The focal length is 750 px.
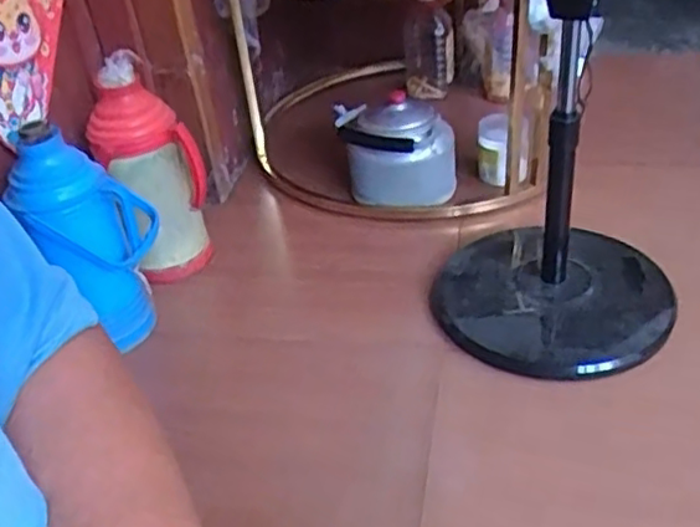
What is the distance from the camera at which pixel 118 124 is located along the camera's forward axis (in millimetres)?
1139

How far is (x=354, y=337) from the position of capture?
1.18m

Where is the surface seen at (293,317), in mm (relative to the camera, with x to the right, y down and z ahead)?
(-96, 92, 1272)

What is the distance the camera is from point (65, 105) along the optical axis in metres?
1.30

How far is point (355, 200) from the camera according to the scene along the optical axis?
1453mm

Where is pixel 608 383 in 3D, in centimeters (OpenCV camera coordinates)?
(35.8, 16.6, 103.4)

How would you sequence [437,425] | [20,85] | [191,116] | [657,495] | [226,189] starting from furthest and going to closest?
1. [226,189]
2. [191,116]
3. [20,85]
4. [437,425]
5. [657,495]

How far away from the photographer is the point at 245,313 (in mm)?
1316

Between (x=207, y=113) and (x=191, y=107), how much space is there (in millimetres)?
59

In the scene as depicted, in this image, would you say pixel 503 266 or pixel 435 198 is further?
pixel 435 198

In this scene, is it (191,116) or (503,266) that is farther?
(191,116)

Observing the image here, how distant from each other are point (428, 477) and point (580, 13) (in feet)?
1.94

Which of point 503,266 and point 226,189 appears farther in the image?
point 226,189

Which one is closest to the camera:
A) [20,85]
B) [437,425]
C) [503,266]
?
[437,425]

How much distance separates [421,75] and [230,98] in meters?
0.52

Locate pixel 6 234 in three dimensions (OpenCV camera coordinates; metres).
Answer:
(-0.148, -0.013, 0.322)

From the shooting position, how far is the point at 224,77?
1.44 m

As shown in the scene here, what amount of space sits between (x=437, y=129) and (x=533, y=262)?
29.7cm

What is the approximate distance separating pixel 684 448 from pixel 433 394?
325 millimetres

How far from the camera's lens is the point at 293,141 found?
1.65 meters

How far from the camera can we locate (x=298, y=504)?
1.08 m

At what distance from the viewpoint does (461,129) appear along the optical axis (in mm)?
1558

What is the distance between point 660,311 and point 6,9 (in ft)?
3.46
